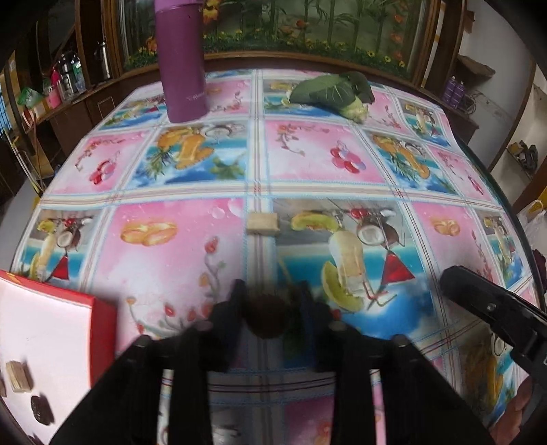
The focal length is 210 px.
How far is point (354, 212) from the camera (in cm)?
17.0
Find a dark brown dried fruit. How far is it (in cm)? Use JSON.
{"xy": [267, 316], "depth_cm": 10.2}
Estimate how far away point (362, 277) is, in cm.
13.8
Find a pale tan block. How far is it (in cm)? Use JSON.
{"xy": [262, 223], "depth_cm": 13.8}
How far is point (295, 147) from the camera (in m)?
0.22
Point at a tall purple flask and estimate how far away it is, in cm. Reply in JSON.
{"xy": [182, 61], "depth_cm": 18.2}
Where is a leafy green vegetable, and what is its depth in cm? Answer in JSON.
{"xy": [335, 92], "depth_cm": 26.0}
